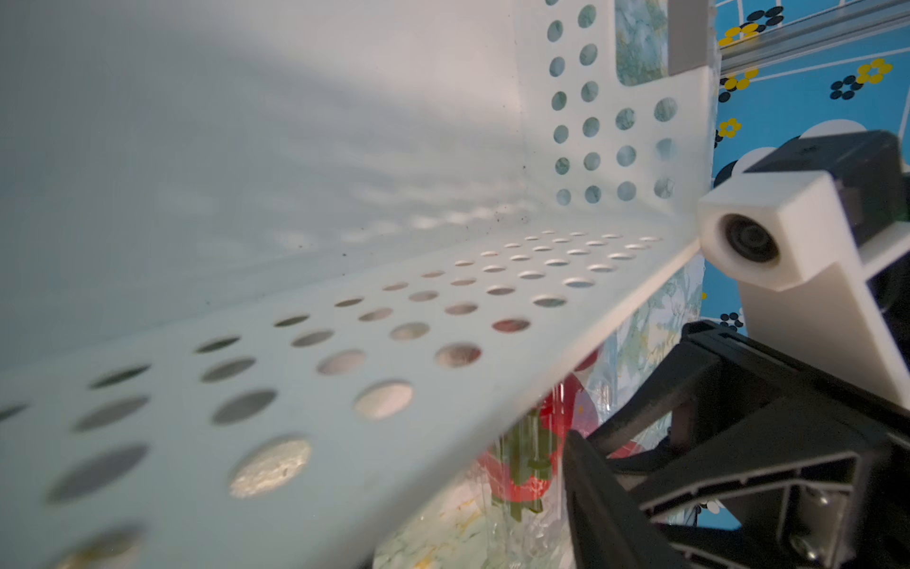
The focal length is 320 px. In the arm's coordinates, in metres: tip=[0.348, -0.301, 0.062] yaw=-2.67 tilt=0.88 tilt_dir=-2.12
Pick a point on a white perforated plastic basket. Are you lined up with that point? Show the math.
White perforated plastic basket: at (267, 159)
Spot straight below the gripper: (386, 398)
Error right in the image ≈ -0.039 m
Error up in the image ≈ 0.080 m
Image right, in the arm's axes = (cos(yaw), sin(yaw)) = (cos(-2.67), sin(-2.67)) = (-0.891, -0.454)
Image up, in the arm's axes = (-sin(yaw), cos(yaw)) = (0.454, -0.891)
Move = error right × image right + error up × image up = -0.039 × (-0.891, -0.454) + 0.080 × (0.454, -0.891) = (0.071, -0.054) m
Goal = tip + move = (0.348, -0.301) + (0.071, -0.054) = (0.419, -0.355) m
Distance to move = √(0.071² + (-0.054)²) = 0.089 m
Lined up (within 0.02 m)? 0.089 ≥ 0.02, so no
